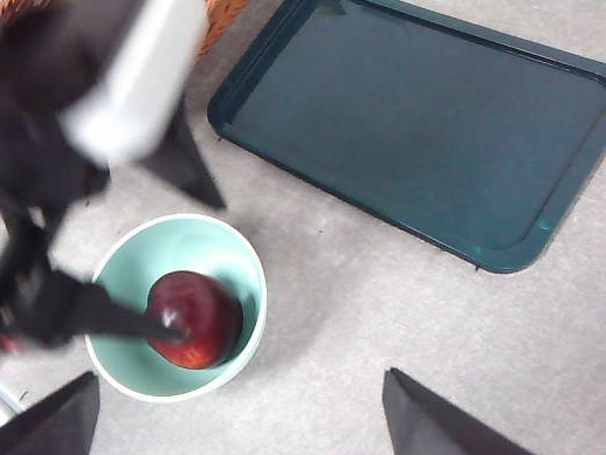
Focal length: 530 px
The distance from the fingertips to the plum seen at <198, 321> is 19.1 cm.
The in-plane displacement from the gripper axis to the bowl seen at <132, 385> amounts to 6.3 cm left and 10.5 cm down.
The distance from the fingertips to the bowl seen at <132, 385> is 19.6 cm.
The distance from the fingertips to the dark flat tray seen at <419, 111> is 31.7 cm.
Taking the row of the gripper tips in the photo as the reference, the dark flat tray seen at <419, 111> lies above it.
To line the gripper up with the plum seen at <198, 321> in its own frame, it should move 2.6 cm left and 7.4 cm down.
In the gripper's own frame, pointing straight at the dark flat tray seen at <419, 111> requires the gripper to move up.
